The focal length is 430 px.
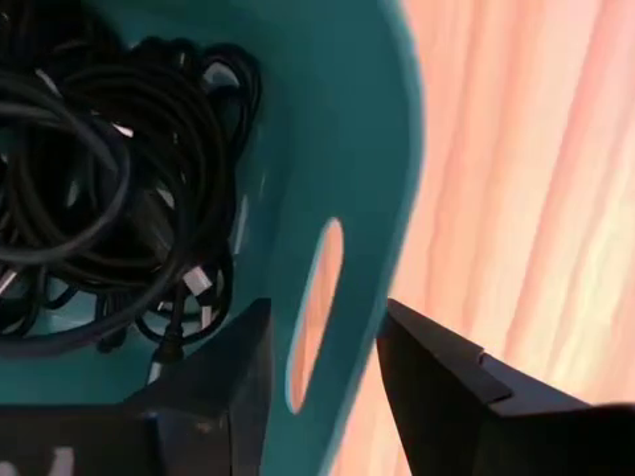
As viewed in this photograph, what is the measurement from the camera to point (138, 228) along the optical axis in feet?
0.501

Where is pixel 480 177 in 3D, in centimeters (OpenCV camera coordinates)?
(7.9, -2.9, 21.3)

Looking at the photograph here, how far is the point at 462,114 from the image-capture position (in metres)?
0.201

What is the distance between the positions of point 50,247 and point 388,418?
8.11 inches

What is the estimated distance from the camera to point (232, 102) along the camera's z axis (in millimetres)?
172

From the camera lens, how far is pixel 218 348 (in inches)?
2.91

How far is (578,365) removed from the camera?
0.263 m

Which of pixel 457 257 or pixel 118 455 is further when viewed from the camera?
pixel 457 257

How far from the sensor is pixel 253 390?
72mm

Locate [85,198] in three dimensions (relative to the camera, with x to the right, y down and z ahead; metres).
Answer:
(-0.089, -0.015, 0.158)

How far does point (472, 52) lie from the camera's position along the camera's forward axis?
19.2 centimetres

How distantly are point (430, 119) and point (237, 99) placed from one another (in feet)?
0.292

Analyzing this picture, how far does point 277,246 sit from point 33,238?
0.097 m

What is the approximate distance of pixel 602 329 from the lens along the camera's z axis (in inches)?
10.09

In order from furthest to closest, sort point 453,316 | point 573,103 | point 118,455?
point 453,316 → point 573,103 → point 118,455

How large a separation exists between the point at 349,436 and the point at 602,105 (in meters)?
0.221

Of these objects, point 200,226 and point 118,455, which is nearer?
point 118,455
